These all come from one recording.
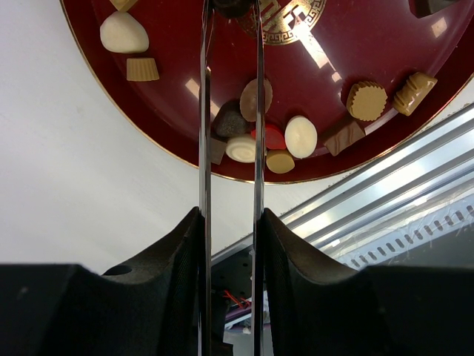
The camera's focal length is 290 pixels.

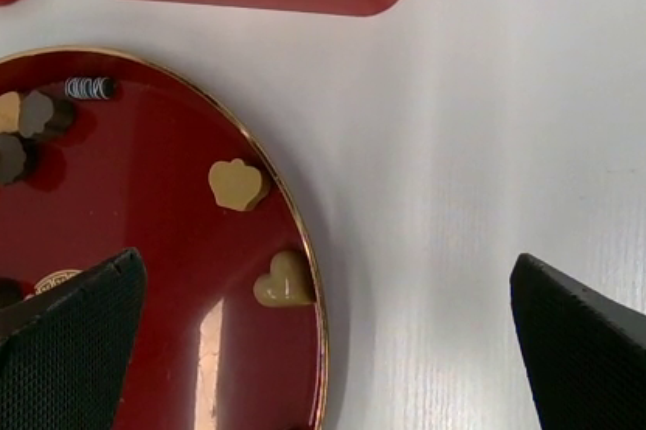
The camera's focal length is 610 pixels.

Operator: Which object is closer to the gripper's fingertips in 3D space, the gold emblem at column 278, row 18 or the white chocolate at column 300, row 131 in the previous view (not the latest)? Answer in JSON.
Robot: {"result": "white chocolate"}
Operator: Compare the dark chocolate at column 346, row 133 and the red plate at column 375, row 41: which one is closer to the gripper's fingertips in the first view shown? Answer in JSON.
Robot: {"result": "dark chocolate"}
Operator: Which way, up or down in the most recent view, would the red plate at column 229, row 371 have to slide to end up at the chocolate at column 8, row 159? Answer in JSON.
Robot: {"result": "up"}
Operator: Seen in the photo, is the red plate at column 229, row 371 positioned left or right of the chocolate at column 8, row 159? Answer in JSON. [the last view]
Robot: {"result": "right"}
